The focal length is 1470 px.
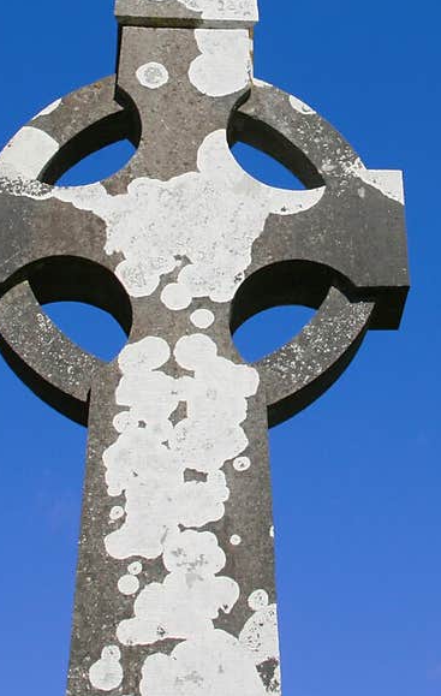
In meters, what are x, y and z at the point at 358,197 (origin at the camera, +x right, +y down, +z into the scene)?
(0.57, -0.62, 6.04)

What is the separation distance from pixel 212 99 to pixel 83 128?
0.55m

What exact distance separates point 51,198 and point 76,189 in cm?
11

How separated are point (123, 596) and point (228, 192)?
1712mm

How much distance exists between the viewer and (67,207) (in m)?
5.94

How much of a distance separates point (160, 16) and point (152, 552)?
234cm

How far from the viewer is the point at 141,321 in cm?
573

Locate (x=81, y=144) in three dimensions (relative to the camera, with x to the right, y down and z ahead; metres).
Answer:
(-0.59, -0.86, 6.21)

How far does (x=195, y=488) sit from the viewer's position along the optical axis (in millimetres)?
5387

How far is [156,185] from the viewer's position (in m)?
5.98

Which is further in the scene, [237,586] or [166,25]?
[166,25]

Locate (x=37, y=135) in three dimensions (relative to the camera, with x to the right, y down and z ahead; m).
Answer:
(-0.76, -0.88, 6.10)

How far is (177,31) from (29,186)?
37.4 inches

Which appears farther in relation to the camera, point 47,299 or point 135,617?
point 47,299

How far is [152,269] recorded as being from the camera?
5.82 meters

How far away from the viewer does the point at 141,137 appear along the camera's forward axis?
608cm

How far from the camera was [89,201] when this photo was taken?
5.95 metres

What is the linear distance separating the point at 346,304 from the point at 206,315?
0.57 meters

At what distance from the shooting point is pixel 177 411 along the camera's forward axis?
553 cm

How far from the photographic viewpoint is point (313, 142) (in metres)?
6.16
